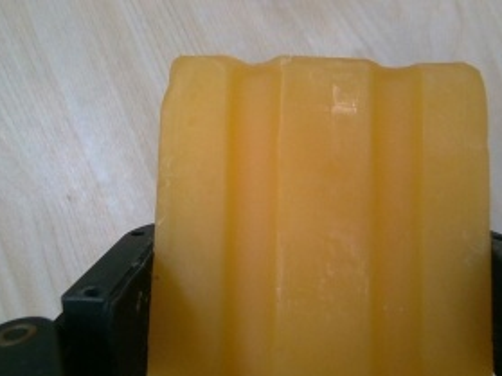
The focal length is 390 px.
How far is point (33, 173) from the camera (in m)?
0.141
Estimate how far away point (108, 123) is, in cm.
14.4
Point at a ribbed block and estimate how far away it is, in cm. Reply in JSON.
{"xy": [321, 250], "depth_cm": 7.7}
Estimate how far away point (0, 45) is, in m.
0.147
